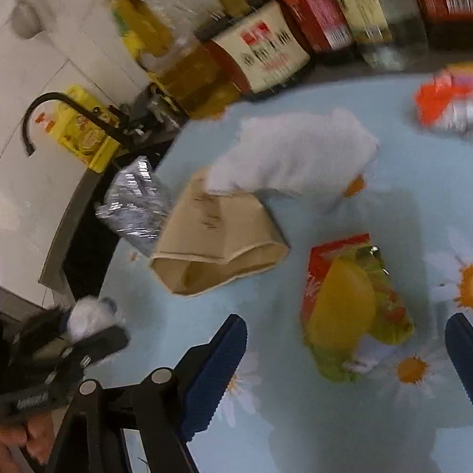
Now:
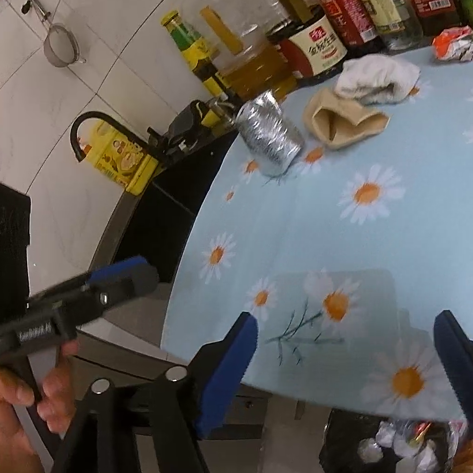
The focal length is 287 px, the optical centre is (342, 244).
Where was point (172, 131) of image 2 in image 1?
[132, 113]
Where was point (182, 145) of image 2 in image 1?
[140, 131]
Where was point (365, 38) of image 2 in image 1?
[334, 43]
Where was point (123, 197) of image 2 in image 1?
[85, 175]
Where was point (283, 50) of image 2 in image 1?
[212, 54]
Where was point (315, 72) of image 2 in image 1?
[254, 89]
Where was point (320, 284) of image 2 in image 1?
hidden
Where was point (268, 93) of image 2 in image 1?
[143, 162]
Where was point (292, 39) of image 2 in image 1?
[218, 43]
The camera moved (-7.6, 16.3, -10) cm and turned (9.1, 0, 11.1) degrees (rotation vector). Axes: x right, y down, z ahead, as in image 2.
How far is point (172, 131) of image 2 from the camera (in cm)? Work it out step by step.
In image 1: (132, 113)
Lens distortion: too large to triangulate
Estimated depth ≈ 59.1 cm
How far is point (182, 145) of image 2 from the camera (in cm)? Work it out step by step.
In image 1: (140, 131)
Lens distortion: too large to triangulate
Estimated depth ≈ 59.5 cm
